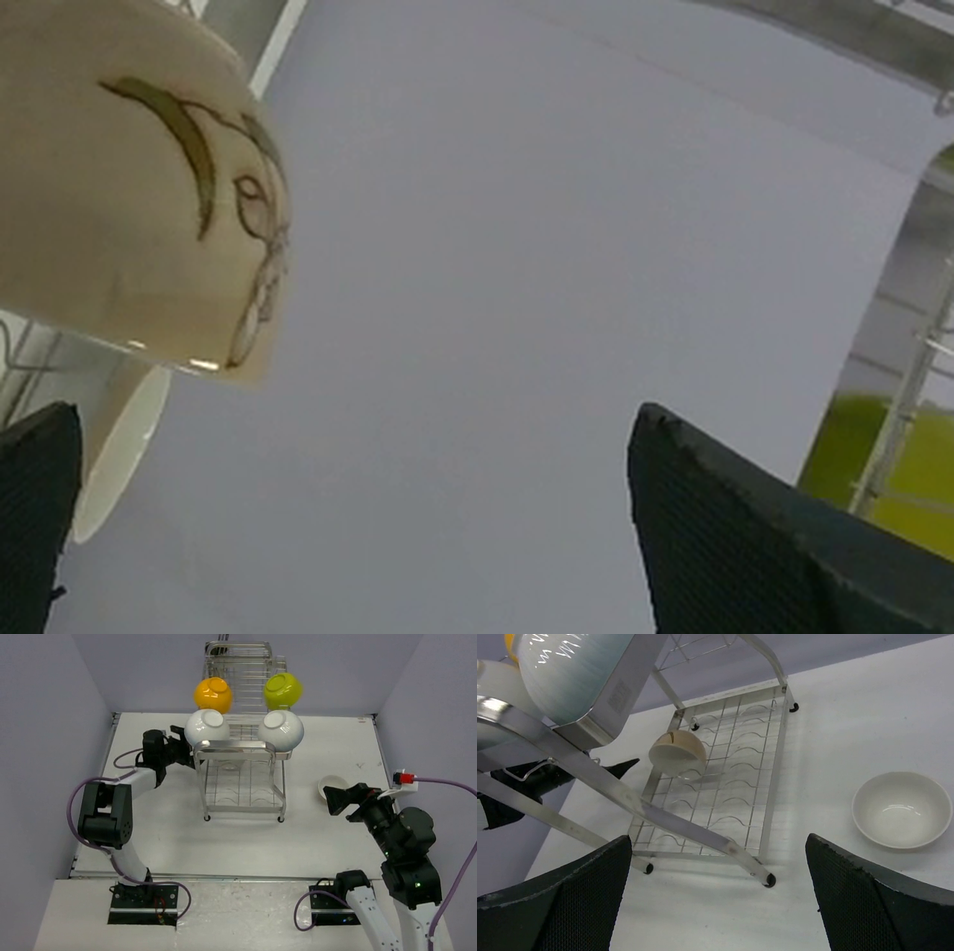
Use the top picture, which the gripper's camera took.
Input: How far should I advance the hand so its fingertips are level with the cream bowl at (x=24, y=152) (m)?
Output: 0.045 metres in the pointing direction.
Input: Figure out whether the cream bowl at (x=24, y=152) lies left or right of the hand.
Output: From what I can see, left.
